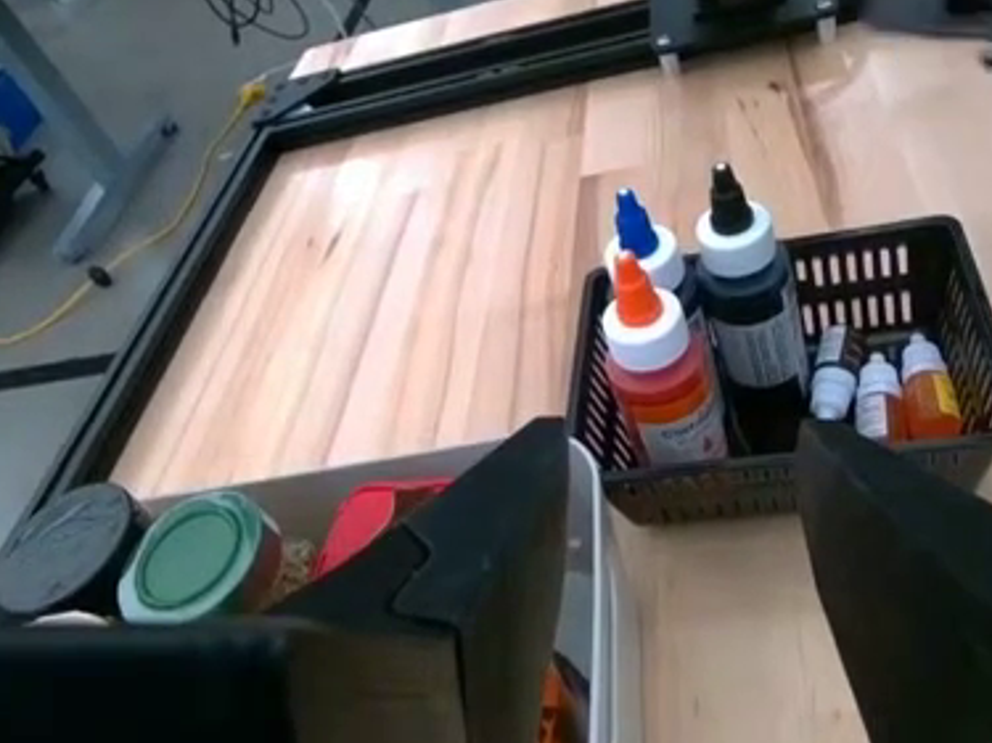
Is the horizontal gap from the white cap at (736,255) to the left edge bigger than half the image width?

Yes

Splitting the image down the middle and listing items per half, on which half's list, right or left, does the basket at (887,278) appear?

Right

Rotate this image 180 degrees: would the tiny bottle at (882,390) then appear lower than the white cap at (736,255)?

No

